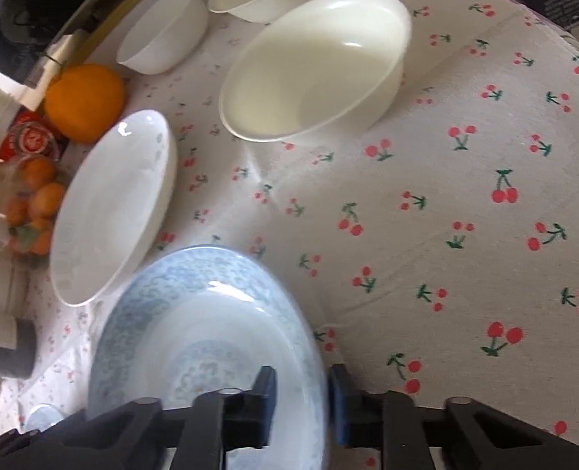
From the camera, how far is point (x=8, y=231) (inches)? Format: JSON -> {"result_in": 13.6}
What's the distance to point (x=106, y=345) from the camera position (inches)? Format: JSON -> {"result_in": 8.7}
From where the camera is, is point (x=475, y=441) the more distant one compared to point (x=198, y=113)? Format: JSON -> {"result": false}
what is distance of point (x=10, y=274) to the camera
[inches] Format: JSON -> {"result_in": 15.2}
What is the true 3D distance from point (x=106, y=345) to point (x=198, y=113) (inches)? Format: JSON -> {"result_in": 7.6}
